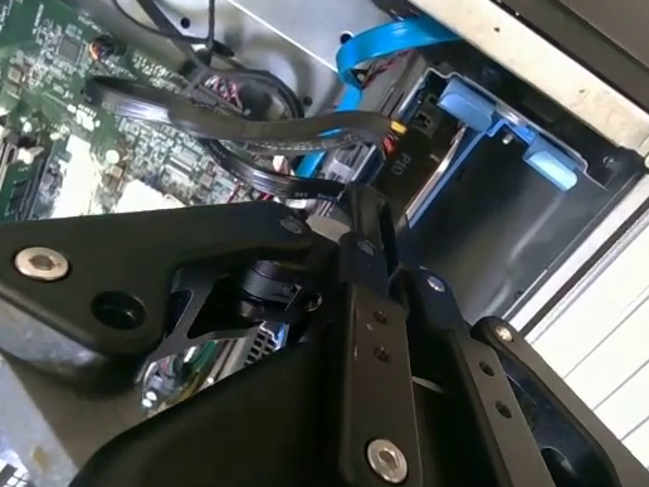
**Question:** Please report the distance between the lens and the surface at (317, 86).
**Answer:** Approximately 29.1 centimetres

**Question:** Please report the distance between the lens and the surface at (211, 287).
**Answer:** Approximately 10.2 centimetres

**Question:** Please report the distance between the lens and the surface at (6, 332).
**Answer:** Approximately 6.9 centimetres

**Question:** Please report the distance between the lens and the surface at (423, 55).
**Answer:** Approximately 14.3 centimetres

